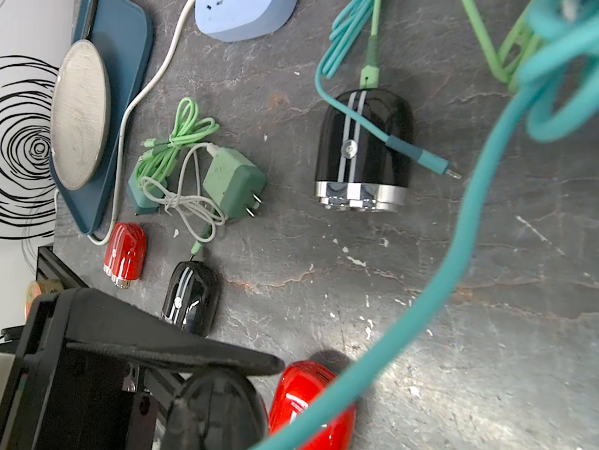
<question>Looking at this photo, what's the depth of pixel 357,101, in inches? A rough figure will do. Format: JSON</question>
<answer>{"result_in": 9}</answer>
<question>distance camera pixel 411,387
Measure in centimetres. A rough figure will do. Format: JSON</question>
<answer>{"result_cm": 25}</answer>
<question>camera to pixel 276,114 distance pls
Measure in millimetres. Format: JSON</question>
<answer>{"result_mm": 304}</answer>
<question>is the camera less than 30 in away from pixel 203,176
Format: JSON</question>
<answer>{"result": true}</answer>
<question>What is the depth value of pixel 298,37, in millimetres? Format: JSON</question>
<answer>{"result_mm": 291}</answer>
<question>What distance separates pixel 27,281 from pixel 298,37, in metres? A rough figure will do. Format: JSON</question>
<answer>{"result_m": 0.68}</answer>
